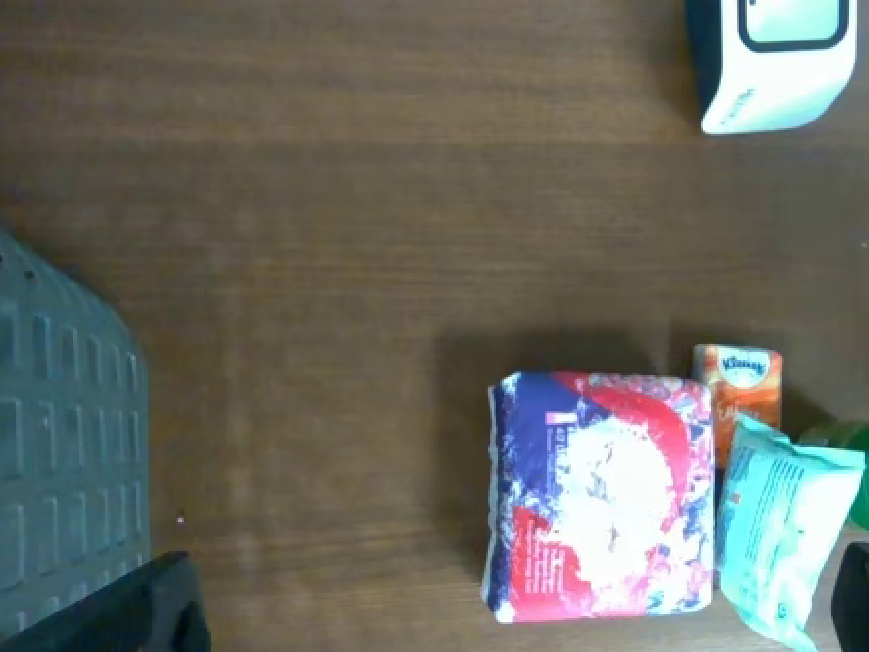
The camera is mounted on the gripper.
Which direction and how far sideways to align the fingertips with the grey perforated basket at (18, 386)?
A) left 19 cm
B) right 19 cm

A)

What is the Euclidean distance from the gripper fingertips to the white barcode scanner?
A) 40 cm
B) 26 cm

A)

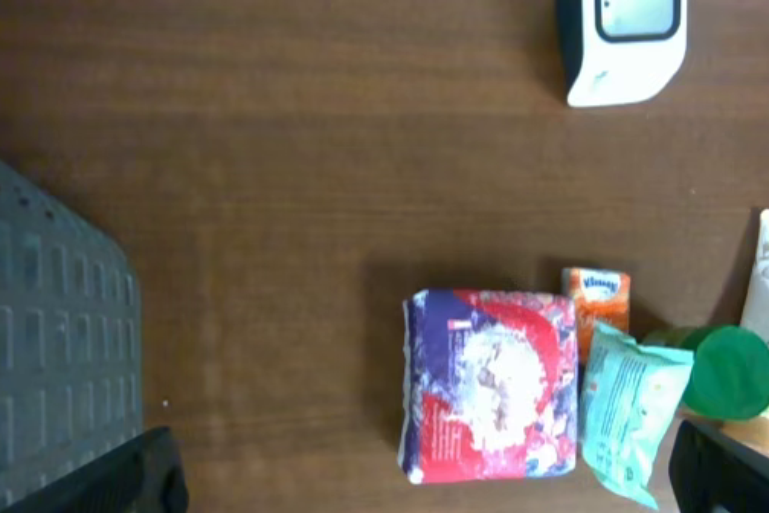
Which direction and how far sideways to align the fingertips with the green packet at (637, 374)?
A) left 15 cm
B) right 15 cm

B)

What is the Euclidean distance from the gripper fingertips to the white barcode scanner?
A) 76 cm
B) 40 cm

B)

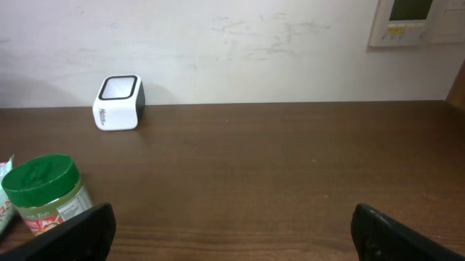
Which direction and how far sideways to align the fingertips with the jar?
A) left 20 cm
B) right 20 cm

A)

